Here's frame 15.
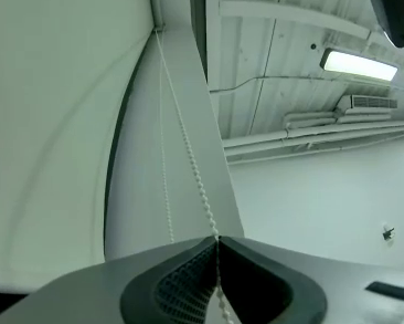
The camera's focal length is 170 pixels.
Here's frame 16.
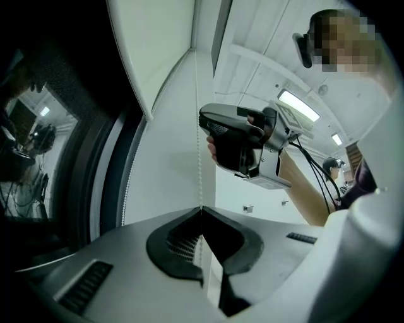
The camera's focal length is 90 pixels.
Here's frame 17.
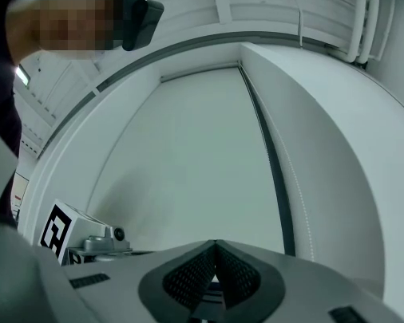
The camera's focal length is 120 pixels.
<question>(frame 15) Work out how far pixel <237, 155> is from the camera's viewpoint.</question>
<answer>It's 7.6 feet away.</answer>
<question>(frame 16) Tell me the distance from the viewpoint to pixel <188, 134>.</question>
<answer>Somewhere near 0.9 feet.</answer>
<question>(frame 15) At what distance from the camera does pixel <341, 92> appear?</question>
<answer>The camera is 6.0 feet from pixel <341, 92>.</answer>
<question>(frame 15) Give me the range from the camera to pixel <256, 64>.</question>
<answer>I'd say 4.9 feet.</answer>
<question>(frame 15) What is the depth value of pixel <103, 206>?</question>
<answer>It's roughly 0.9 feet from the lens.</answer>
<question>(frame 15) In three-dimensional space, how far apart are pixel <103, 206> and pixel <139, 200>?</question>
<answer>0.2 feet</answer>
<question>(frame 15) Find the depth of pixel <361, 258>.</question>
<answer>About 5.2 feet.</answer>
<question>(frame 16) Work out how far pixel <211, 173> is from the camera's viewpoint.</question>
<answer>The depth is 0.8 feet.</answer>
